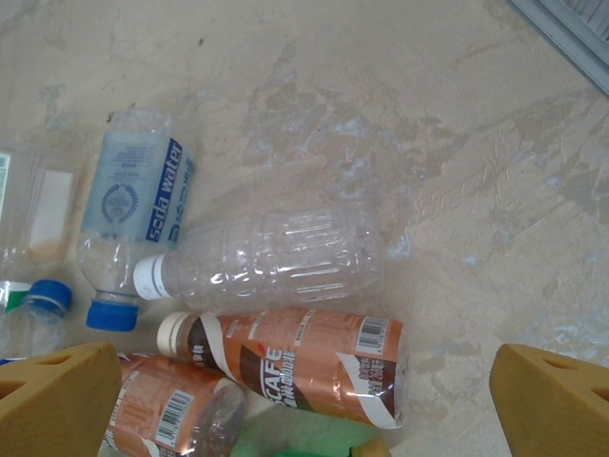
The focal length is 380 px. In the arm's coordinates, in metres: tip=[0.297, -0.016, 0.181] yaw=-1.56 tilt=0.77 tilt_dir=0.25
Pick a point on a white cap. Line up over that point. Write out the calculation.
White cap: at (148, 268)
Where the gripper would land: (352, 345)
Error right in the image ≈ -0.136 m
Error up in the image ≈ 0.047 m
Image right, in the arm's axes = (cos(yaw), sin(yaw)) = (cos(-1.56), sin(-1.56)) = (0.011, -1.000)
Image up, in the arm's axes = (-sin(yaw), cos(yaw)) = (1.000, 0.011)
Move = error right × image right + error up × image up = -0.136 × (0.011, -1.000) + 0.047 × (1.000, 0.011) = (0.046, 0.137) m
Goal = tip + move = (0.297, -0.016) + (0.046, 0.137) = (0.343, 0.121) m
Length of the move = √(0.046² + 0.137²) = 0.145 m
Lined up to begin with (within 0.02 m)? 0.145 ≥ 0.02, so no
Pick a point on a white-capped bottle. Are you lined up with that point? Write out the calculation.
White-capped bottle: at (278, 257)
Where the gripper would land: (352, 345)
Error right in the image ≈ -0.041 m
Error up in the image ≈ 0.048 m
Image right, in the arm's axes = (cos(yaw), sin(yaw)) = (cos(-1.56), sin(-1.56)) = (0.011, -1.000)
Image up, in the arm's axes = (-sin(yaw), cos(yaw)) = (1.000, 0.011)
Move = error right × image right + error up × image up = -0.041 × (0.011, -1.000) + 0.048 × (1.000, 0.011) = (0.048, 0.042) m
Goal = tip + move = (0.297, -0.016) + (0.048, 0.042) = (0.345, 0.026) m
Length of the move = √(0.048² + 0.042²) = 0.064 m
Lined up (within 0.02 m)? 0.064 ≥ 0.02, so no
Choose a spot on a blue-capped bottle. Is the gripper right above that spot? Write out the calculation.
Blue-capped bottle: at (145, 171)
Where the gripper would land: (352, 345)
Error right in the image ≈ -0.142 m
Error up in the image ≈ 0.115 m
Image right, in the arm's axes = (cos(yaw), sin(yaw)) = (cos(-1.56), sin(-1.56)) = (0.011, -1.000)
Image up, in the arm's axes = (-sin(yaw), cos(yaw)) = (1.000, 0.011)
Move = error right × image right + error up × image up = -0.142 × (0.011, -1.000) + 0.115 × (1.000, 0.011) = (0.113, 0.143) m
Goal = tip + move = (0.297, -0.016) + (0.113, 0.143) = (0.410, 0.127) m
Length of the move = √(0.113² + 0.143²) = 0.182 m
Lined up (within 0.02 m)? 0.182 ≥ 0.02, so no
